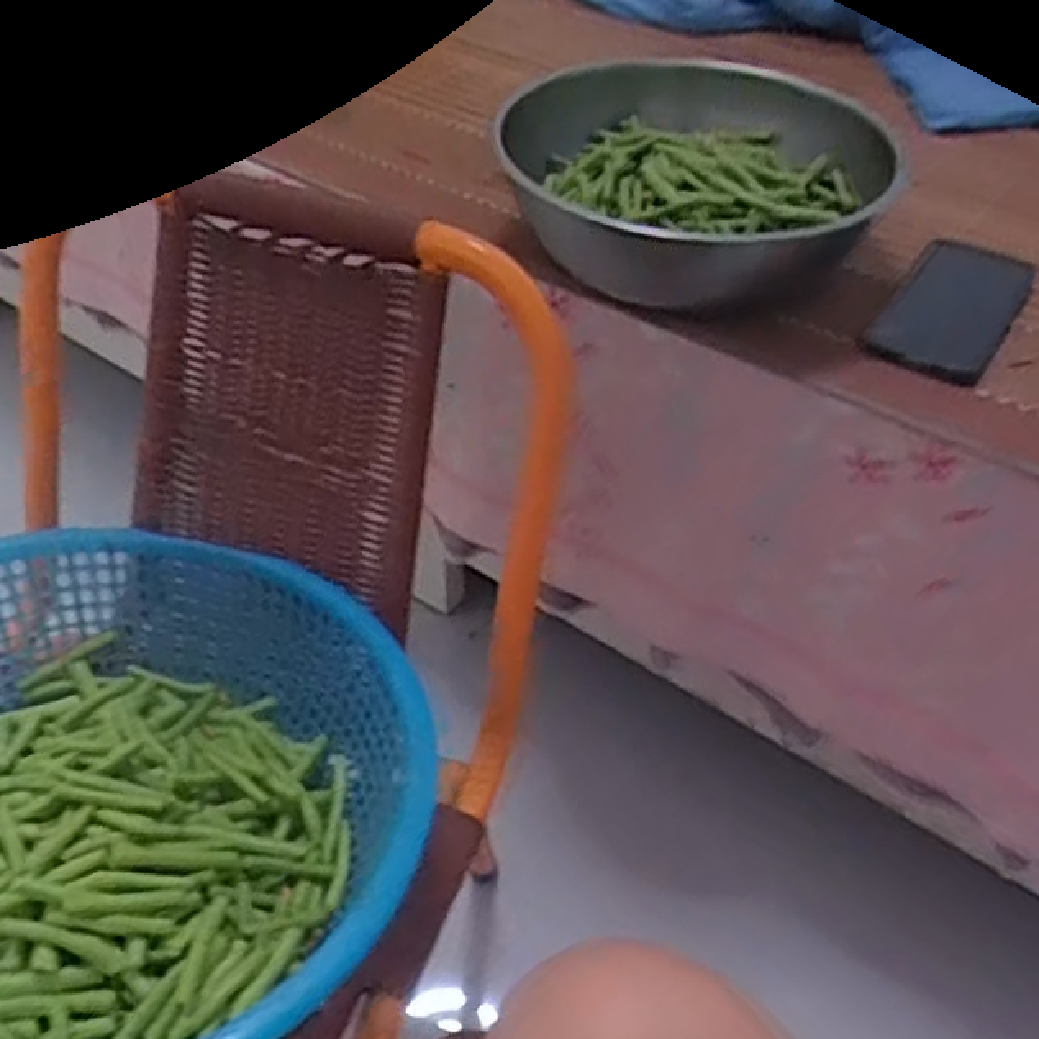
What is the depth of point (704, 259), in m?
0.695
